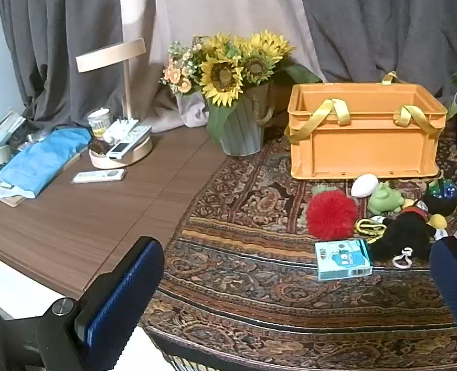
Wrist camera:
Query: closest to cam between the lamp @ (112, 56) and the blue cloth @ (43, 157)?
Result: lamp
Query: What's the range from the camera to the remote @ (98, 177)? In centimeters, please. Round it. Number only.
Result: 73
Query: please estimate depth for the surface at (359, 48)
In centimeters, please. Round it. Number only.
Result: 66
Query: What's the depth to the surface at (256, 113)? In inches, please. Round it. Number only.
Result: 26
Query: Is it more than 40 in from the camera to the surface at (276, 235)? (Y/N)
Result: N.
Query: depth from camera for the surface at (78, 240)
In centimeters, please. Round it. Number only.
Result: 56
